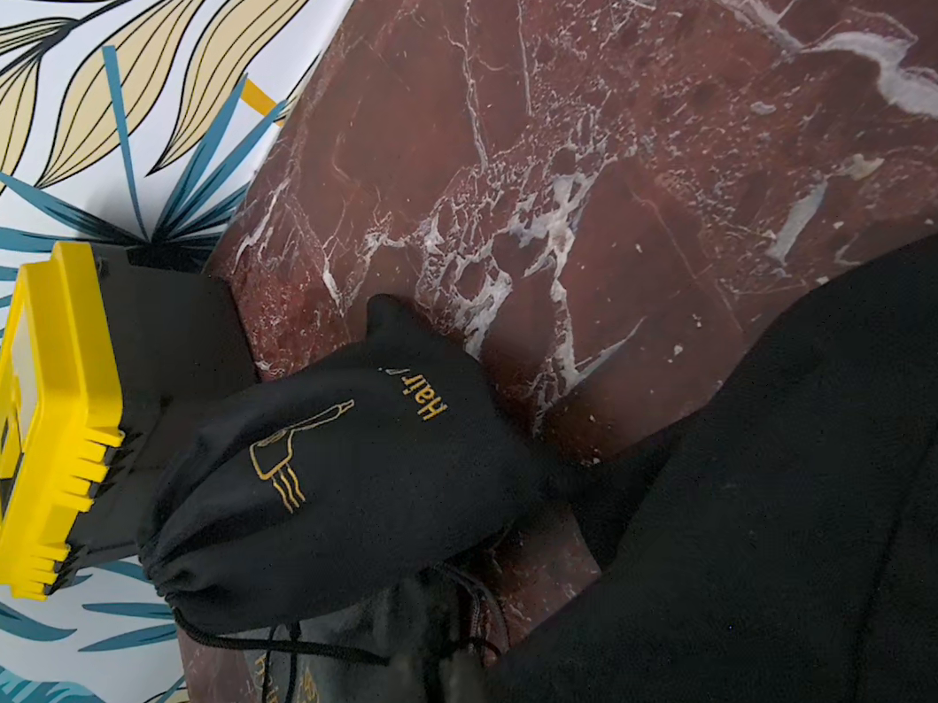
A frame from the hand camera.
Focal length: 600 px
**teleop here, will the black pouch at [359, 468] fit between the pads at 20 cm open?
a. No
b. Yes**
b

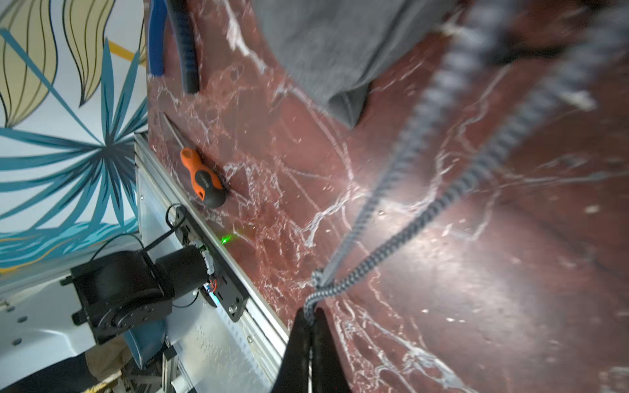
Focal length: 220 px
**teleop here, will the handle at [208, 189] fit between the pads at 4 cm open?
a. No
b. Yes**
b

